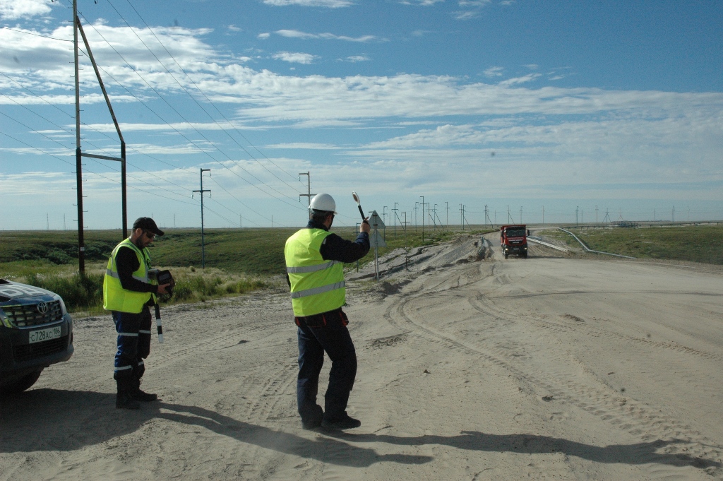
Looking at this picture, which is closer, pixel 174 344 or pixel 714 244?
pixel 174 344

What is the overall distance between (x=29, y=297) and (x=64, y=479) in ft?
8.52

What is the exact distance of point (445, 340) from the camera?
980 centimetres

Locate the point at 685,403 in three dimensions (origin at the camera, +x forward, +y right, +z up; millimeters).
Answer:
(5723, 3210, -1614)

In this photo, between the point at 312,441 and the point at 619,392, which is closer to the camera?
the point at 312,441

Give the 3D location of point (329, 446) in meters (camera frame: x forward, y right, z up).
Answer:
(4.85, -0.27, -1.73)

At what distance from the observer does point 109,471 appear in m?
4.43

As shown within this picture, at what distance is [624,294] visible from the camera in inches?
648

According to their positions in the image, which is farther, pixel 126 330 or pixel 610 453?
pixel 126 330

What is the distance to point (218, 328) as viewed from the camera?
40.8ft

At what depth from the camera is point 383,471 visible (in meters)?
4.29

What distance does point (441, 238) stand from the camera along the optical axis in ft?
250

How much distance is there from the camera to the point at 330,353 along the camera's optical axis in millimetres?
5164

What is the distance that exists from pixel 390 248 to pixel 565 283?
4026 centimetres

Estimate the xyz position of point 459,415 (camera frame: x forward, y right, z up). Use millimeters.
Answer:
(5535, 936, -1676)

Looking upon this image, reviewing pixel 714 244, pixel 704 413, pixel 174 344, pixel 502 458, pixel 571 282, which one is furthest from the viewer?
pixel 714 244

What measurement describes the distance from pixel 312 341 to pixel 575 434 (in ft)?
7.93

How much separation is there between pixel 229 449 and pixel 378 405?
1715 mm

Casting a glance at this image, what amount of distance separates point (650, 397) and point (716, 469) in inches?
72.3

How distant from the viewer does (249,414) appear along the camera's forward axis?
5.82m

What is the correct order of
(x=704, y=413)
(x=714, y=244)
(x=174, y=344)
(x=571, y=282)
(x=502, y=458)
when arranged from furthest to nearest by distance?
(x=714, y=244)
(x=571, y=282)
(x=174, y=344)
(x=704, y=413)
(x=502, y=458)

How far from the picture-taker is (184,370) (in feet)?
26.3

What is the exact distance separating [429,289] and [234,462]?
16499 mm
